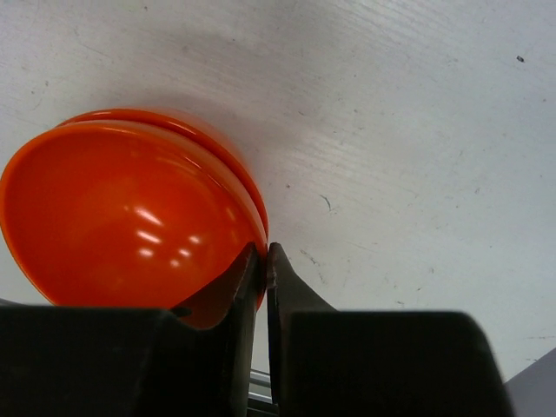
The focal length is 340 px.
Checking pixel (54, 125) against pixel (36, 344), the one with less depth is pixel (36, 344).
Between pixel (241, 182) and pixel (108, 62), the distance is 10.1 centimetres.
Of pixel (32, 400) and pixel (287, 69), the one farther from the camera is pixel (287, 69).
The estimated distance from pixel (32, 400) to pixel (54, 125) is 20.3 centimetres.
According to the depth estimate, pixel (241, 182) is 14.0 centimetres from the camera.
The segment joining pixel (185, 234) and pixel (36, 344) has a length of 15.2 centimetres.
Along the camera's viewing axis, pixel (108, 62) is 17.1 centimetres out.
